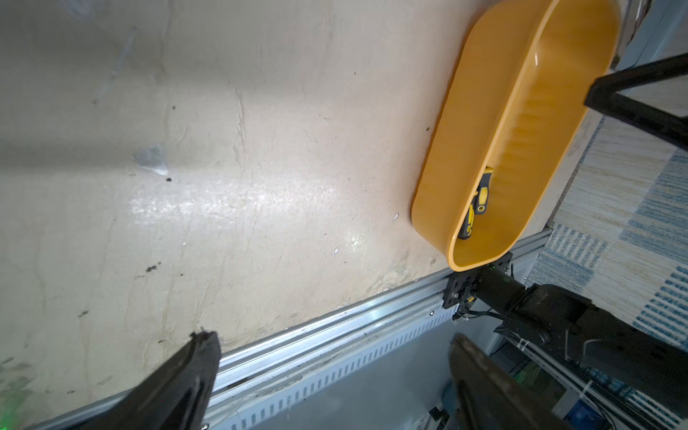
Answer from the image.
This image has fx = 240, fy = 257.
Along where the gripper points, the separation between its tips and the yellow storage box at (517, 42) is 14.3 cm.
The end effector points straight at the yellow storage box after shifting 13.2 cm to the right and 11.0 cm up.
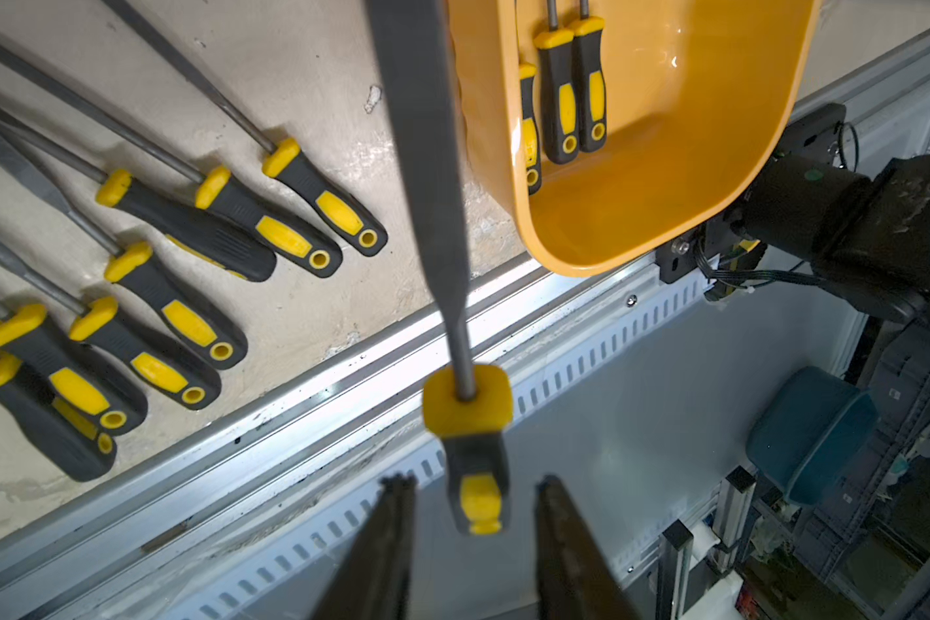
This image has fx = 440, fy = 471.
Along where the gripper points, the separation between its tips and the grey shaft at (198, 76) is 9.4 cm.
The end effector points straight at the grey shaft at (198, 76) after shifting 9.4 cm to the left and 7.0 cm up.
